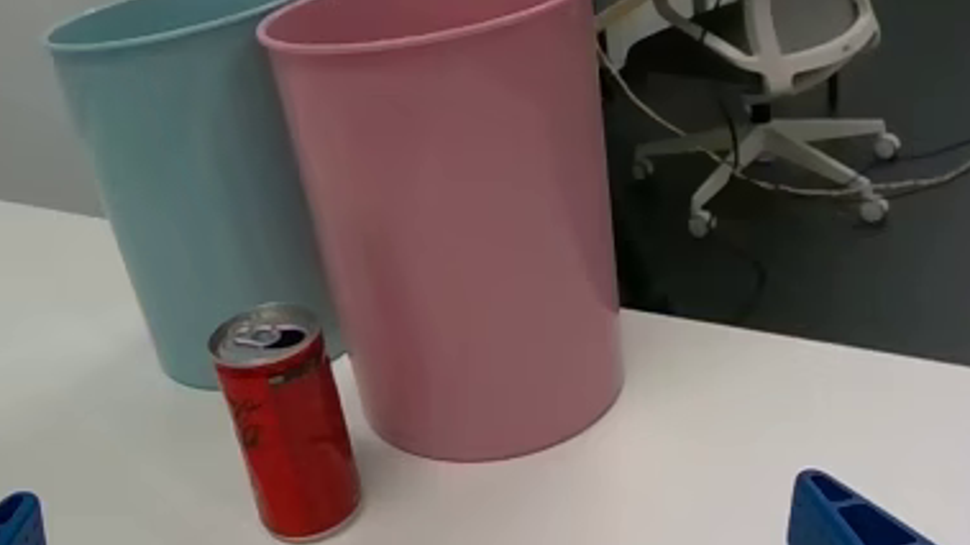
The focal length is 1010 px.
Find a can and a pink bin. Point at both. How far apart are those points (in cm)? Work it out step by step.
Can: at (290, 420), depth ≈ 44.9 cm
Pink bin: at (454, 198), depth ≈ 44.5 cm
Gap in the image plane ≈ 12.3 cm
Depth gap = 44.9 - 44.5 = 0.4 cm
Straight-line distance = √(gap in the image plane² + depth gap²) = √(12.3² + 0.4²) = 12.3 cm
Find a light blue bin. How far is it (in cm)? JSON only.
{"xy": [193, 159], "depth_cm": 54.9}
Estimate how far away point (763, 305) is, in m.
2.170
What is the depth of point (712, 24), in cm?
249.1
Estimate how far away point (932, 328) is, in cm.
198.9
